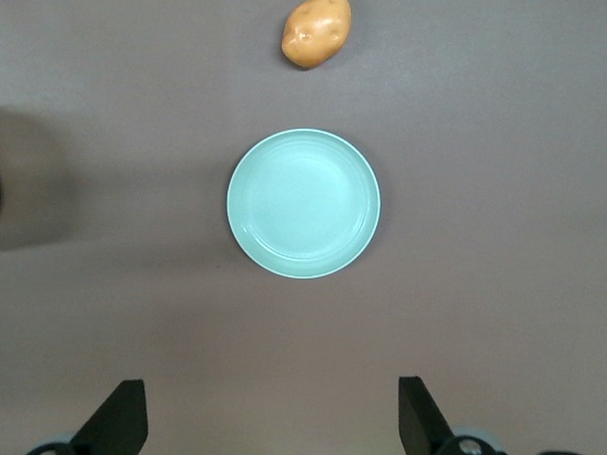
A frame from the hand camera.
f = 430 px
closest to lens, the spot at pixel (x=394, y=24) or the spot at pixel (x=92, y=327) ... The spot at pixel (x=394, y=24)
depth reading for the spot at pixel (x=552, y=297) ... 0.614 meters
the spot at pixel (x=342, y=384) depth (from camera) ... 0.648 meters
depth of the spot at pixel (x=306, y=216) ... 0.571 meters
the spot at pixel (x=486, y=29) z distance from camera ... 0.519 meters
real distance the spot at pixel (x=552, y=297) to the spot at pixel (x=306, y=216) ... 0.376 meters
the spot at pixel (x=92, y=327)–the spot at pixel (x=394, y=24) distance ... 0.583 meters
